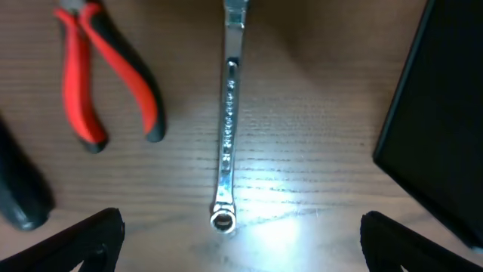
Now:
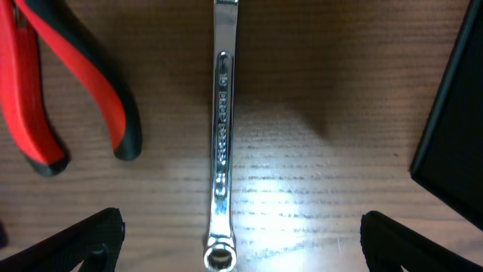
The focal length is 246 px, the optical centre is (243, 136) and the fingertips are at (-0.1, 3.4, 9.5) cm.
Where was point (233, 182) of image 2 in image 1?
[235, 162]
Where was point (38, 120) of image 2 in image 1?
[88, 110]
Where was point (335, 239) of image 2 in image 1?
[314, 210]
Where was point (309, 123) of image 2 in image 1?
[295, 117]
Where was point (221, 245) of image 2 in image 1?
[224, 211]
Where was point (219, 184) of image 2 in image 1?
[225, 162]
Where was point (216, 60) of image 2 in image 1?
[225, 68]
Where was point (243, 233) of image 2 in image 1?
[241, 203]
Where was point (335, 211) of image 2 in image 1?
[314, 187]
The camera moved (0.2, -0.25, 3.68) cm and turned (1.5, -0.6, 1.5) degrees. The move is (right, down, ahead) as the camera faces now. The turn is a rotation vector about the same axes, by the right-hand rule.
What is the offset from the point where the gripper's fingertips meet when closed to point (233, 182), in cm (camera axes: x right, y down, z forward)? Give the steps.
In image 1: (235, 162)
Lens distortion: small
Without the rotation = (235, 162) rotated by (-1.5, 0.6, -1.5) degrees = (238, 169)
Shift in y = 169 - 182 = -13 px
Pixels from centre = 169 - 136 = 33 px
Depth = (focal length * move down - pixels from centre * move ahead) / shift = (246 * (-0.25) - 33 * 3.68) / (-13) = (-61.5 - 121.44) / (-13) = -182.94 / (-13) = 14.1 cm
Right of the camera = (x - centre x) * depth / focal length = (233 - 243) * 14.1 / 246 = -0.6 cm
Down from the camera = (y - centre y) * depth / focal length = (182 - 136) * 14.1 / 246 = 2.6 cm
From the fingertips = (right, down, depth) - fingertips = (-0.6, 2.6, 14.1) - (-0.1, 3.4, 9.5) = (-0.5, -0.8, 4.6) cm
Between the fingers? no
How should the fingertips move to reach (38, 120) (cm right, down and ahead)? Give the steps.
In image 1: (88, 110)
Lens distortion: small
Without the rotation = (88, 110) rotated by (-1.5, 0.6, -1.5) degrees = (91, 121)
Shift in x = 91 - 38 = 53 px
Pixels from centre = 91 - 243 = -152 px
Depth = (focal length * move right - pixels from centre * move ahead) / shift = (246 * 0.2 - (-152) * 3.68) / 53 = (49.2 - (-559.36)) / 53 = 608.56 / 53 = 11.5 cm
Right of the camera ~ -9.8 cm
Down from the camera ~ -0.8 cm
From the fingertips = (right, down, depth) - fingertips = (-9.8, -0.8, 11.5) - (-0.1, 3.4, 9.5) = (-9.7, -4.2, 2.0) cm
Between the fingers? no
